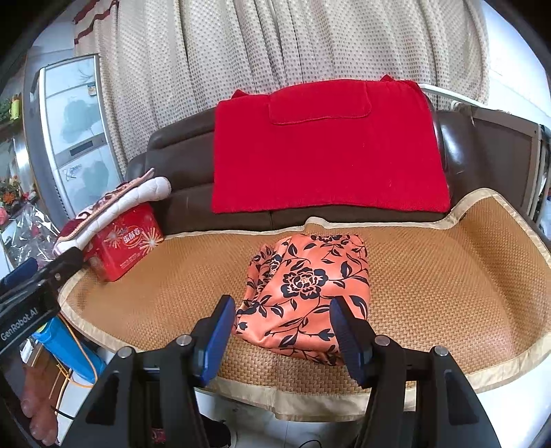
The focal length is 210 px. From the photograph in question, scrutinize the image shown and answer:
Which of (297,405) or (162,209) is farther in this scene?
(162,209)

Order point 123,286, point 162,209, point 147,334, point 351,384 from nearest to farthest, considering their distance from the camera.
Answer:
1. point 351,384
2. point 147,334
3. point 123,286
4. point 162,209

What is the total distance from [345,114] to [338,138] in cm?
11.1

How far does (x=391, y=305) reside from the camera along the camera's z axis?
1.154ft

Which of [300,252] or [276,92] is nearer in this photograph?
[300,252]

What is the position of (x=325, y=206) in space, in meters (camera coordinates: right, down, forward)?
(0.157, -0.114, 0.684)

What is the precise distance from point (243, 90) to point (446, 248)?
43.16 inches

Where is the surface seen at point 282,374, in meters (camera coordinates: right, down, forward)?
(0.007, 0.221, 0.300)

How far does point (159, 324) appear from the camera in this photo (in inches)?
16.29

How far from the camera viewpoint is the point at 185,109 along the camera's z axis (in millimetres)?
937

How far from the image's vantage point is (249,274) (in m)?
0.411

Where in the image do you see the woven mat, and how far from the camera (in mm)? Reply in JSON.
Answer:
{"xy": [447, 276], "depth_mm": 370}

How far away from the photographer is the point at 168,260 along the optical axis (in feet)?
2.104

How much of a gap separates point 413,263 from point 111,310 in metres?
0.853

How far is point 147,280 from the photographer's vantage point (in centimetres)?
56.5

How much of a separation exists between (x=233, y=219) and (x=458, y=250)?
0.760m

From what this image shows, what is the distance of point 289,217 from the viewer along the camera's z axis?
727 millimetres

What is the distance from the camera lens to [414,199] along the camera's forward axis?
1.973ft
